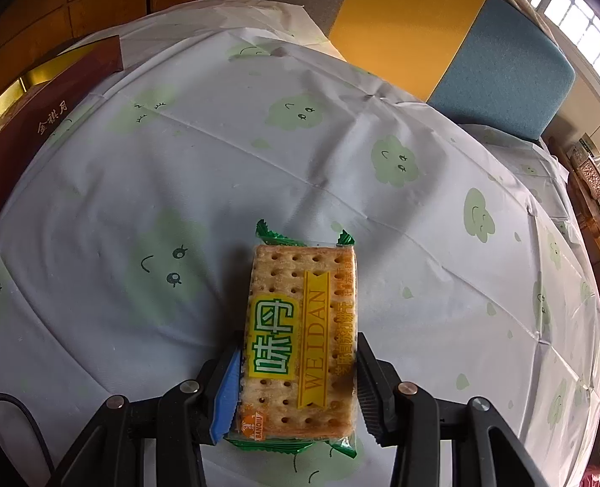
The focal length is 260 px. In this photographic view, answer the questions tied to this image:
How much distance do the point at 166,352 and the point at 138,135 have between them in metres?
0.158

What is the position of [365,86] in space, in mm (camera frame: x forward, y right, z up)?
(257, 76, 186)

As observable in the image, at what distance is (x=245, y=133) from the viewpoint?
0.178 metres

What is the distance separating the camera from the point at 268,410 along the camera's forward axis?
85mm

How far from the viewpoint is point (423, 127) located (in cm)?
24.5

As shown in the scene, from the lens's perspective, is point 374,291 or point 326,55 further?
point 326,55

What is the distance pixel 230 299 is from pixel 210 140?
11.5cm

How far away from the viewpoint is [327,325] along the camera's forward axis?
10.2 cm

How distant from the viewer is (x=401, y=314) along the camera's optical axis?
140mm

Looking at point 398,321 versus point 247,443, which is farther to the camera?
point 398,321

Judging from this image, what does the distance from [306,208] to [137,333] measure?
0.119 meters

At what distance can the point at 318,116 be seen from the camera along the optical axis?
207 mm

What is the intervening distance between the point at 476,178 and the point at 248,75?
26.2cm

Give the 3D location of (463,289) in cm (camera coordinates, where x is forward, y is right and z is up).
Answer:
(16.0, 12.0, -3.1)

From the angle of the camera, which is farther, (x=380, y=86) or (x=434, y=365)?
(x=380, y=86)

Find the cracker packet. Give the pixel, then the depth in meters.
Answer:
(302, 341), 0.099 meters

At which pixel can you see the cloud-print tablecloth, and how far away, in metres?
(177, 186), 0.145 metres

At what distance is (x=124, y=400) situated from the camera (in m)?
0.058

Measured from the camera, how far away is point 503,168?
0.884ft
